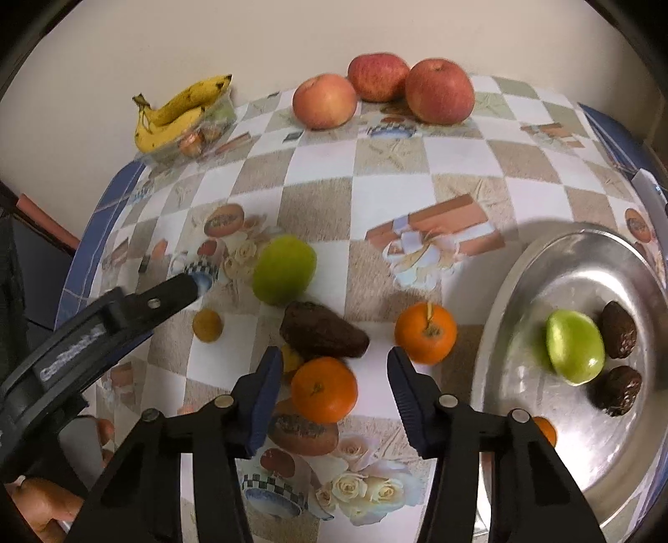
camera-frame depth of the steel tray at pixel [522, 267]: 5 inches
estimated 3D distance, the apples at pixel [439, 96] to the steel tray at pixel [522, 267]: 7 inches
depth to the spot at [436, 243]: 7 inches
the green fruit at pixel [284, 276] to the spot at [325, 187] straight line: 4 inches
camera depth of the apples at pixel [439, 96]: 7 inches
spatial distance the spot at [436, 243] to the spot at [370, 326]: 3 inches
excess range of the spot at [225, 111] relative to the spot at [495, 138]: 5 inches
